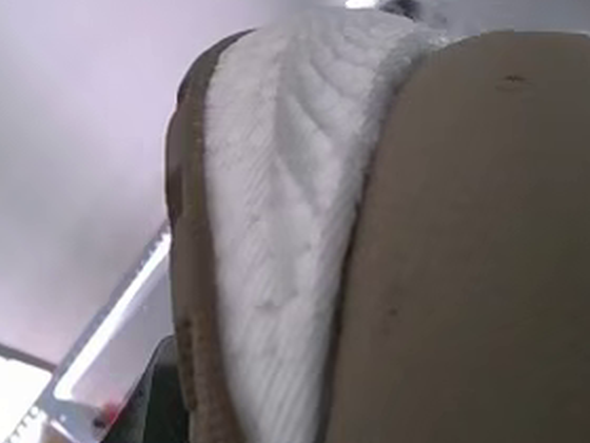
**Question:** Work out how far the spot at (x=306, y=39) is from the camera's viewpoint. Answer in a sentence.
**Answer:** Its depth is about 0.086 m.

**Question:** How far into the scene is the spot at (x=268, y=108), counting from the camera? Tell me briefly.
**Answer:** Depth: 0.078 m.

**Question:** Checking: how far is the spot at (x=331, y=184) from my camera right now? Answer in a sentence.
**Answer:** It's about 0.071 m away.

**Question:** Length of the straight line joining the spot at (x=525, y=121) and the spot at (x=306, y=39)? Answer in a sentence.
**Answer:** The distance is about 0.026 m.

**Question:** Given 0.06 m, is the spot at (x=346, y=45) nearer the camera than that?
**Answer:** No

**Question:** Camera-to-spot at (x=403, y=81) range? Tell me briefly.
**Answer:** 0.082 m.

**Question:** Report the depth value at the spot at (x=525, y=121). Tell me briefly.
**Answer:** 0.071 m from the camera.

